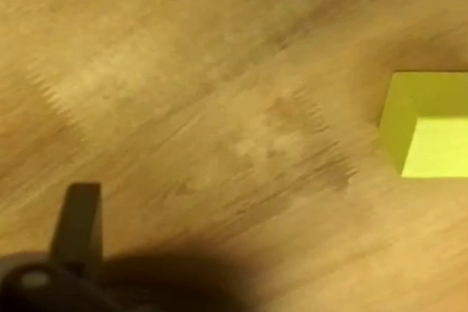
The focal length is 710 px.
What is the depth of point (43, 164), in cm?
29.5
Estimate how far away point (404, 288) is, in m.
0.353
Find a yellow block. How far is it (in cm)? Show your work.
Pixel: (440, 126)
Edges: (441, 73), (441, 177)
Size in pixels = 177 - 73 = 104 px
True size ≈ 4.2 cm
Distance = focal length * true size / size in pixels = 710 * 4.2 / 104 = 28.7 cm
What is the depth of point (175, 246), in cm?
32.5
